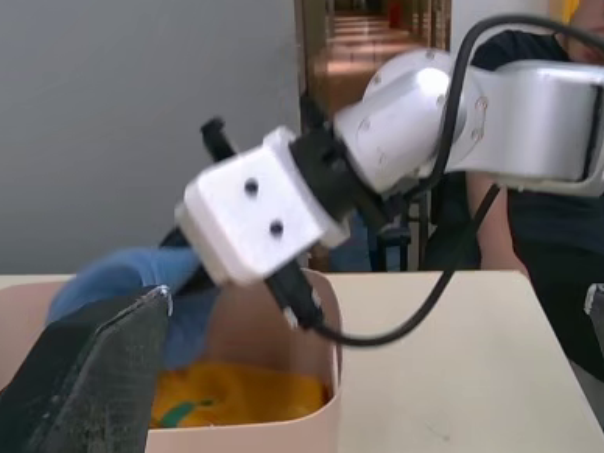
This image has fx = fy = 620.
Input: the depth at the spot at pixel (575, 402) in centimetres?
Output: 41.8
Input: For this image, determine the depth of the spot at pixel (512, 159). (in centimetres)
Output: 27.1
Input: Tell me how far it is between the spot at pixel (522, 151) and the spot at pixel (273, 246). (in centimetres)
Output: 11.7
